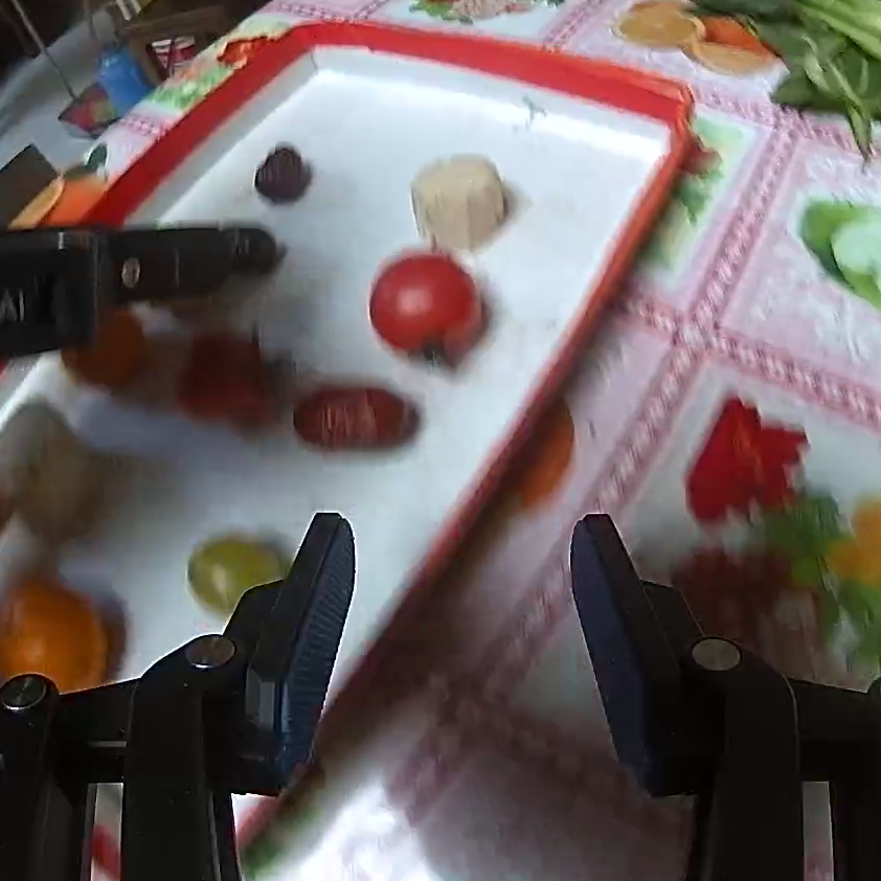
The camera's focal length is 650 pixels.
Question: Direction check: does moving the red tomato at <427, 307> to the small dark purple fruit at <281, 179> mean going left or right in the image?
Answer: left

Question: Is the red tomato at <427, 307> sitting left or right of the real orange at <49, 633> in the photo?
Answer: right

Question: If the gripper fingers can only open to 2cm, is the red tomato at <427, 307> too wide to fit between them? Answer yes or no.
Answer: yes

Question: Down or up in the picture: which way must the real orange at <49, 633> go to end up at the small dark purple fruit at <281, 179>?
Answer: up

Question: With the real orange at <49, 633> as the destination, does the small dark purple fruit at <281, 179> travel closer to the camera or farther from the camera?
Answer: closer

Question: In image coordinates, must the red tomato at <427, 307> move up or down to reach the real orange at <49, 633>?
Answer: down

